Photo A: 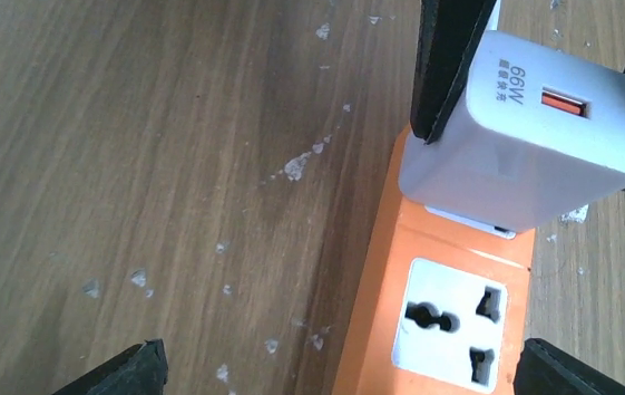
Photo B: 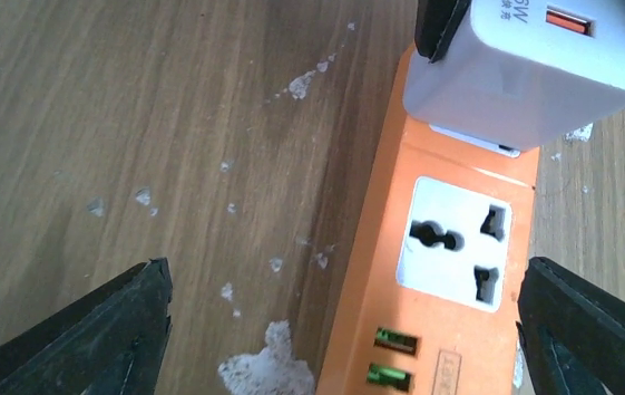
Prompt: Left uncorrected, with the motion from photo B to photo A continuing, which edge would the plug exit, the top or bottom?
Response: bottom

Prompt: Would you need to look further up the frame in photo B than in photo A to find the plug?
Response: yes

